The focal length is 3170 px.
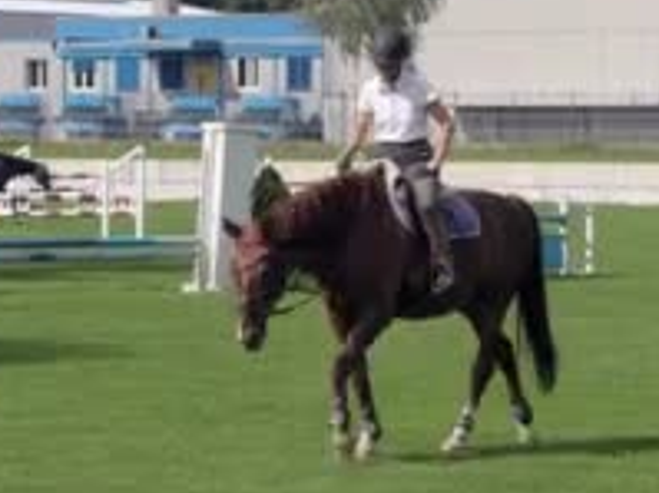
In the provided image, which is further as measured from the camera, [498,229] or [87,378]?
[87,378]

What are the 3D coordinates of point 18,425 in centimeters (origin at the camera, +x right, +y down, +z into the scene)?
(-191, 110, 1955)

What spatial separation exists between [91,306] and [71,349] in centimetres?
617

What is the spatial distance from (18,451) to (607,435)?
351 centimetres

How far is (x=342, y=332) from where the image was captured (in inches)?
694

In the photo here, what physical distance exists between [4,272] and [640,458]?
23.5 metres

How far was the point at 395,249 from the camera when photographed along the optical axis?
690 inches

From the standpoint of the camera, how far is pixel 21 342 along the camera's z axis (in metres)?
27.0

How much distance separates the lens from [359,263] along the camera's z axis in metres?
17.4

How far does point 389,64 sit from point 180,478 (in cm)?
286

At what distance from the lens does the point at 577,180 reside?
235ft

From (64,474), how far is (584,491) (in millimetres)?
2815

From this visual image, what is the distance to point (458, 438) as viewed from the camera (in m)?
17.8

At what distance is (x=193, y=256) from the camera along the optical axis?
3772cm

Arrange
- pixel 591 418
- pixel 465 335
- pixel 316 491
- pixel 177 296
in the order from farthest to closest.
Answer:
pixel 177 296 > pixel 465 335 > pixel 591 418 > pixel 316 491

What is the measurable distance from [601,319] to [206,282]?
6343 millimetres

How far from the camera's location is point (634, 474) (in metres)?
16.7

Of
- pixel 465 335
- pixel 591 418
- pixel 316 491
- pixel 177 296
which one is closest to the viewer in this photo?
pixel 316 491

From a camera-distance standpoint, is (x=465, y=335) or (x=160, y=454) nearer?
(x=160, y=454)

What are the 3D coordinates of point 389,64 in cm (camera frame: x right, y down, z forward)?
(34, -103, 1794)

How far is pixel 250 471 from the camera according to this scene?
16842mm

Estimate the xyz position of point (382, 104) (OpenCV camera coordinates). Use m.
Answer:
(0.30, -0.81, 18.00)

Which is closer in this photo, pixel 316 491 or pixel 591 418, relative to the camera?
pixel 316 491
